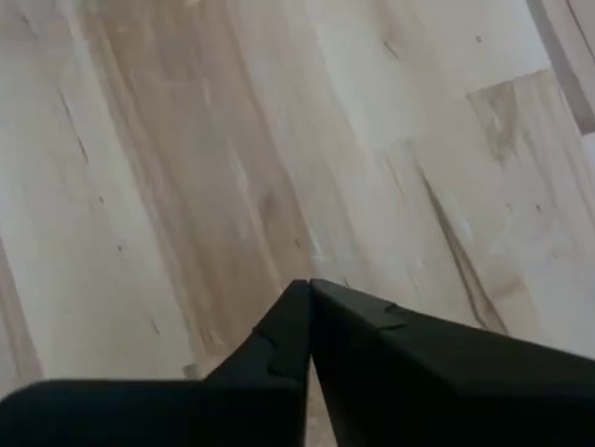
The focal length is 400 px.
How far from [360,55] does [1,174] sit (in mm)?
139

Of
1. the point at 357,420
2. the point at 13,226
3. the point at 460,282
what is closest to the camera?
the point at 357,420

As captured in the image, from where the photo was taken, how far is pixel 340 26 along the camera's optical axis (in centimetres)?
15.8

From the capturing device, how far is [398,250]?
0.15m

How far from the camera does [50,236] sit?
13.3 centimetres

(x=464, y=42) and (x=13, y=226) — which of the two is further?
(x=464, y=42)

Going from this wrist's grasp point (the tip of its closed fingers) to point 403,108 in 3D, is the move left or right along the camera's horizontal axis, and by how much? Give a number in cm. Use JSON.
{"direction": "right", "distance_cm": 3.8}

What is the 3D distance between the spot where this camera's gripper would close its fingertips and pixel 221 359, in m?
0.05

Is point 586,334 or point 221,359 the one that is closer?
point 221,359

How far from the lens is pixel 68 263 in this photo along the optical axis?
0.13 metres

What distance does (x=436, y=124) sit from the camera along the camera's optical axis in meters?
0.16

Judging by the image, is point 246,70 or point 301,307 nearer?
point 301,307

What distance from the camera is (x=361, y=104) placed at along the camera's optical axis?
0.16m

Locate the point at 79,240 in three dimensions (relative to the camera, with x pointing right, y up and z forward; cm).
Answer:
(-7.6, -0.6, 13.4)

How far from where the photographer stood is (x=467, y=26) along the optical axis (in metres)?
0.17

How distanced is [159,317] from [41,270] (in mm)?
44

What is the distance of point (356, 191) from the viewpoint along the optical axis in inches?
5.99

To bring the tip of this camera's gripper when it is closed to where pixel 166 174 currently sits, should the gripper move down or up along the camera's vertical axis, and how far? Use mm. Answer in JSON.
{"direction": "up", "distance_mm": 37}

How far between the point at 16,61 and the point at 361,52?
128 mm

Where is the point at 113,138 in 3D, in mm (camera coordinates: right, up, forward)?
(-66, 31, 140)

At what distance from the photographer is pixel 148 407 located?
0.03m

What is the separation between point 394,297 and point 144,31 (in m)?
0.14

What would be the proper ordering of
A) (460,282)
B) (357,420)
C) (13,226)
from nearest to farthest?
(357,420), (13,226), (460,282)

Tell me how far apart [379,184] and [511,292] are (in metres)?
0.07

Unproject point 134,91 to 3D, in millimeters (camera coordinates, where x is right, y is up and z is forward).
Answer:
(-60, 48, 143)

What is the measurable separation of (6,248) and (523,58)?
0.21 metres

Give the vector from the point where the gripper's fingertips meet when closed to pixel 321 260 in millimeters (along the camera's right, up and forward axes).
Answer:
(6, 6, 38)
